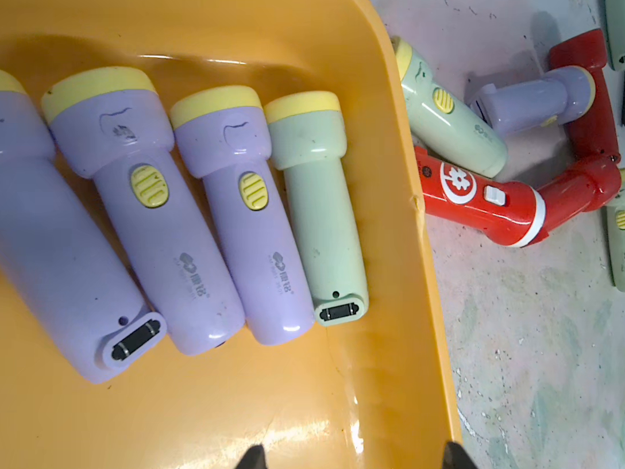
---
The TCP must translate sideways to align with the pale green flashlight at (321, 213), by 2 centimetres left.
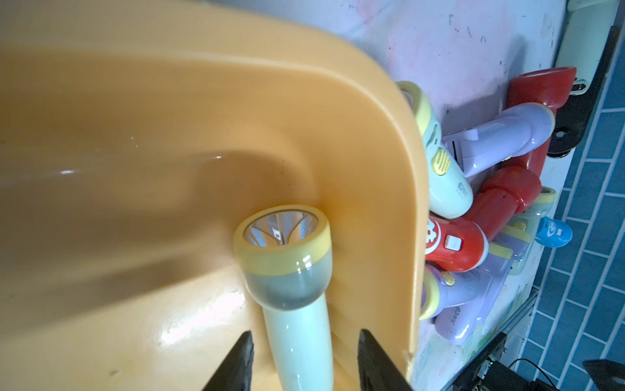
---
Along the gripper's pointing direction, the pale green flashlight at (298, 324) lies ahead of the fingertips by 1 centimetre.
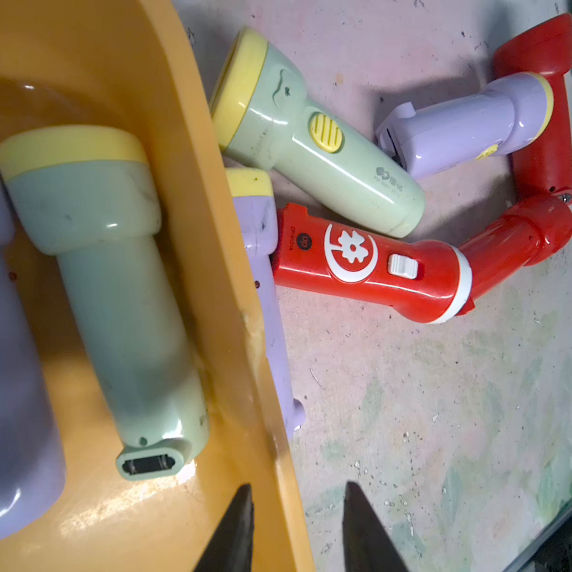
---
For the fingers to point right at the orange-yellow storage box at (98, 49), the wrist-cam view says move up.
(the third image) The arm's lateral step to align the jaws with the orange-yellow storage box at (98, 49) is 7 centimetres left.
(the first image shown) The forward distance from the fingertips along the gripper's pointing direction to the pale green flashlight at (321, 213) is 13 centimetres.
